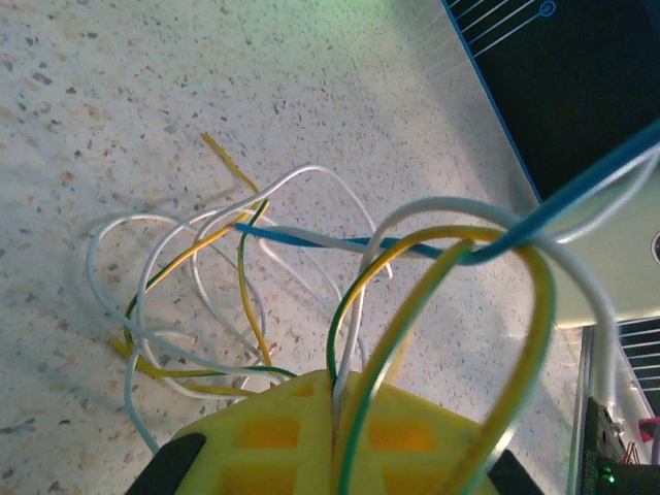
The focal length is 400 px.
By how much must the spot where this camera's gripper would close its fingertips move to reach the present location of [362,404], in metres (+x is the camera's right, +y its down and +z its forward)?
(0.004, -0.009, -0.030)

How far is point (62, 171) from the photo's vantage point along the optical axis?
11.6 centimetres

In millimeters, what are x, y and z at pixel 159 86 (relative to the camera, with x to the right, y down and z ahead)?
(-65, -61, 151)

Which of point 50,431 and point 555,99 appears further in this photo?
point 555,99

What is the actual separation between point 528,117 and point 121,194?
1.798 feet

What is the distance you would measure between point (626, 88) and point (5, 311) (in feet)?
1.979

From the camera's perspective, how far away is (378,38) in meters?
0.313

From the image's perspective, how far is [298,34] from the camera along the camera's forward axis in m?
0.232

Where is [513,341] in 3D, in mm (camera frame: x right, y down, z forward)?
(141, 73, 308)

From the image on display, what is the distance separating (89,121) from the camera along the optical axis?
12.7 centimetres

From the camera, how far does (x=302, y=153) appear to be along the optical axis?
0.200m

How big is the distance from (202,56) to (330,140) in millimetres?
77

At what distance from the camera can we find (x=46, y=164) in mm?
114

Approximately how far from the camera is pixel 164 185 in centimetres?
13.9

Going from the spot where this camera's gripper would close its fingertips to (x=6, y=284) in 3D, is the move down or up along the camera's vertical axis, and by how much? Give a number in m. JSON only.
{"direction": "up", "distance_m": 0.025}

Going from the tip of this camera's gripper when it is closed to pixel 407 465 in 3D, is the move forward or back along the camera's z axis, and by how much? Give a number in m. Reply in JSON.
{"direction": "back", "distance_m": 0.036}

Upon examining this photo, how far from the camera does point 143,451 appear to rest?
0.356 feet

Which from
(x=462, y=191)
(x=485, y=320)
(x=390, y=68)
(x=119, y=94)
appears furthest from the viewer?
(x=462, y=191)

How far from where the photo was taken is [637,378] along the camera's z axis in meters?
0.574

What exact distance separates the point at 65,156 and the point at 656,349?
2.293 ft

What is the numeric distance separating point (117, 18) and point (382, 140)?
0.162 meters

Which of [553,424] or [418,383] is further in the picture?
[553,424]

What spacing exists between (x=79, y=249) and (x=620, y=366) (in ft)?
2.070

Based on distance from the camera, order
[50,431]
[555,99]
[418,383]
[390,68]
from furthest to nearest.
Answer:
[555,99]
[390,68]
[418,383]
[50,431]

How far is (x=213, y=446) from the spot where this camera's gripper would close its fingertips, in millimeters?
38

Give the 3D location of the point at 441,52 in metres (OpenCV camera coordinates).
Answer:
(0.117, -0.204, 0.418)

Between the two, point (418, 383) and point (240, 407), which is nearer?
point (240, 407)
